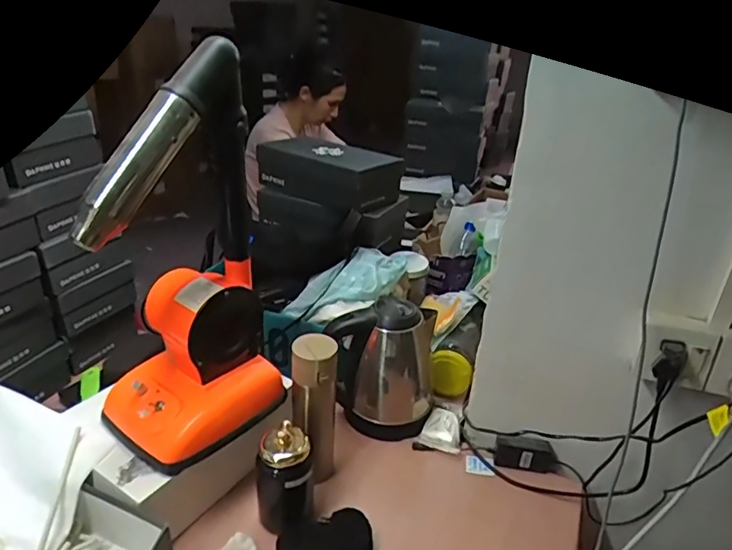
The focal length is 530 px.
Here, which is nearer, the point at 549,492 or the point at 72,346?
the point at 549,492

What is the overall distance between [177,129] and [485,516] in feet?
2.301

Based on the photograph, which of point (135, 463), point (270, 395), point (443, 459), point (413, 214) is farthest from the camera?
point (413, 214)

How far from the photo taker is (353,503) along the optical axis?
31.42 inches

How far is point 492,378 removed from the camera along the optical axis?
83.2 centimetres

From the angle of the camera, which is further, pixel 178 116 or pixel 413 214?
pixel 413 214

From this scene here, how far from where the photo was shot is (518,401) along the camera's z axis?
2.754 ft

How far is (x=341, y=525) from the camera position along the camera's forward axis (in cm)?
71.4

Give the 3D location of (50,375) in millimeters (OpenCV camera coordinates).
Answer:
(-568, 181, 948)

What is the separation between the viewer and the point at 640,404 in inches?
29.88

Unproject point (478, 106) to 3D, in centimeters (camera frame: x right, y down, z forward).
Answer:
(39.2, -58.5, 183.0)

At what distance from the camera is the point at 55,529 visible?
2.149 ft

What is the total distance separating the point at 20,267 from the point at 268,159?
0.515 metres

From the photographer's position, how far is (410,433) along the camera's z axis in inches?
35.68

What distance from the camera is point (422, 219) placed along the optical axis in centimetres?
182.8

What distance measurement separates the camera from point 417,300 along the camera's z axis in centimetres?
119.2

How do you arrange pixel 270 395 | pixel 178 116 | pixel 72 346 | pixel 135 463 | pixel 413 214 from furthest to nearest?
pixel 413 214
pixel 72 346
pixel 270 395
pixel 135 463
pixel 178 116

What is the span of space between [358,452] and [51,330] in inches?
22.88

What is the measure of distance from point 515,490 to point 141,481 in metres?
0.550

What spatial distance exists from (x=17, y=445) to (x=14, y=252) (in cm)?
29.8

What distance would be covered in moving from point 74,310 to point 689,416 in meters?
0.994

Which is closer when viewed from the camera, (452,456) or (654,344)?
(654,344)

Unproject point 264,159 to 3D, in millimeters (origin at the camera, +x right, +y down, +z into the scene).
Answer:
(-223, -253, 1155)
